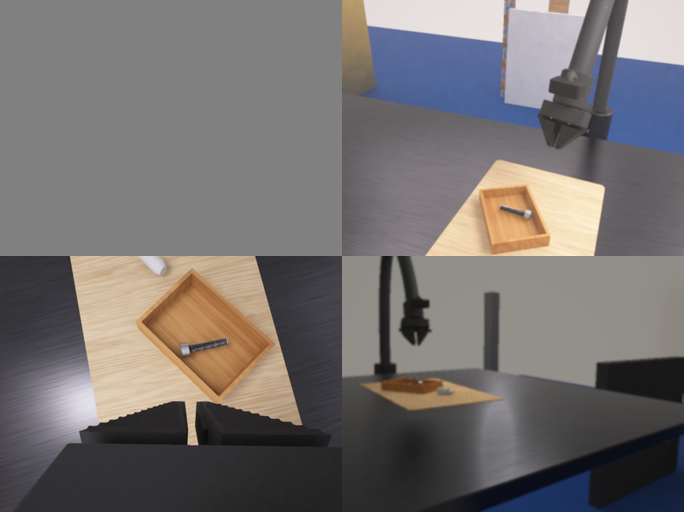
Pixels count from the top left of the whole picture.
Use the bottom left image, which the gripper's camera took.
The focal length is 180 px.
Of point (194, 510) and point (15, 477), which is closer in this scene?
point (194, 510)

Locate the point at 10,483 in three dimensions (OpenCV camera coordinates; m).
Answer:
(-0.202, 0.125, 0.224)

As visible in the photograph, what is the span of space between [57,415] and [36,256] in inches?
9.00

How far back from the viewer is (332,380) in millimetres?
235

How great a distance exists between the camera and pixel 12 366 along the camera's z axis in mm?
239

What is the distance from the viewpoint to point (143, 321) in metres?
0.218

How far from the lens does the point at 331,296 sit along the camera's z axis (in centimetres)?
24.6

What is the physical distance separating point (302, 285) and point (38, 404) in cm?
39.3

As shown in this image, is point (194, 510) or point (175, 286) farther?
point (175, 286)

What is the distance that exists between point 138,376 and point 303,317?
23.7 centimetres

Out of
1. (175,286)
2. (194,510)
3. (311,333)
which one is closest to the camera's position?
(194,510)

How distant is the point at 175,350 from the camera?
23.4 cm

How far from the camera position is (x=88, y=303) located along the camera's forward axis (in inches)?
9.61

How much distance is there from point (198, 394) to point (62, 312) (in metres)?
0.218

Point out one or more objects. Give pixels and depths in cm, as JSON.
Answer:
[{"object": "plug", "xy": [155, 264], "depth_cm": 23.0}, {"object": "tray", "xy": [205, 322], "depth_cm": 23.8}, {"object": "bolt", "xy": [200, 347], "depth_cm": 22.2}]

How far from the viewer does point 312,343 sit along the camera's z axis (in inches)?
9.45

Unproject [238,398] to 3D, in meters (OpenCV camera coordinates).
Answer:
(0.088, 0.019, 0.231)

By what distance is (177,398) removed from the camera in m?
0.231
